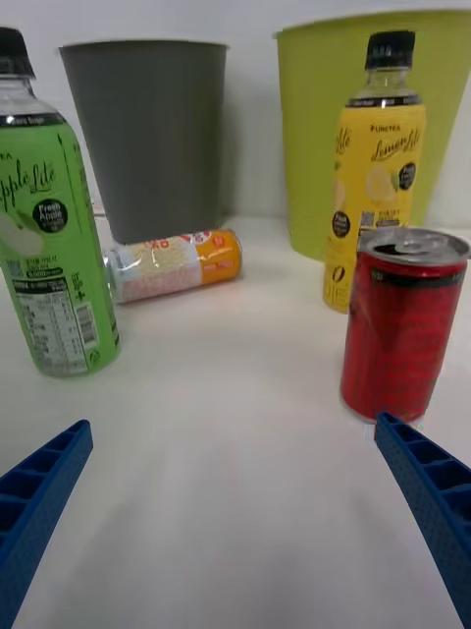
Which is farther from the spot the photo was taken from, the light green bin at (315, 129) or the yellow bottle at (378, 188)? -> The light green bin
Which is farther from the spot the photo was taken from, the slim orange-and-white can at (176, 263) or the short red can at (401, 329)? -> The slim orange-and-white can
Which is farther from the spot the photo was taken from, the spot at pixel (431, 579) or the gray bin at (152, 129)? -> The gray bin at (152, 129)
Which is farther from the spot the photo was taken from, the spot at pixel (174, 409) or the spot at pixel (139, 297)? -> The spot at pixel (139, 297)
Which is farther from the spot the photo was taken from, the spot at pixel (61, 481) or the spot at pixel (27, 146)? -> The spot at pixel (27, 146)
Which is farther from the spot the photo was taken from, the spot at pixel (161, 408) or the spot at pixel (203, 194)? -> The spot at pixel (203, 194)
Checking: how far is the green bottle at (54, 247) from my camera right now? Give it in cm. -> Around 22.8 cm
